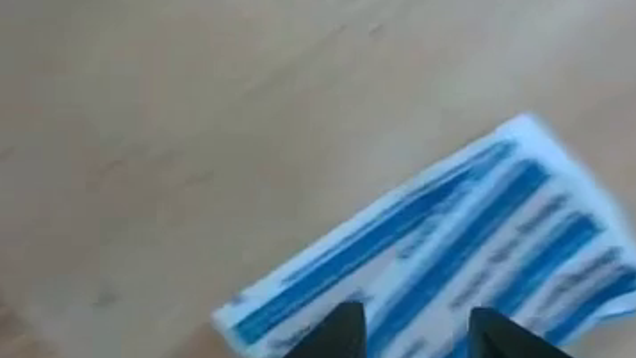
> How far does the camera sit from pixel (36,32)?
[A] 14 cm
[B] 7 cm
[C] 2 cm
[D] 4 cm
A
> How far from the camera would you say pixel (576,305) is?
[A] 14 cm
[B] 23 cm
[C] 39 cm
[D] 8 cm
A
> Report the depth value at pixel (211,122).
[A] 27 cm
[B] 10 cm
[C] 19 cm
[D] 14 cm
D
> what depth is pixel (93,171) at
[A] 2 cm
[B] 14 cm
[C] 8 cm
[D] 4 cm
B
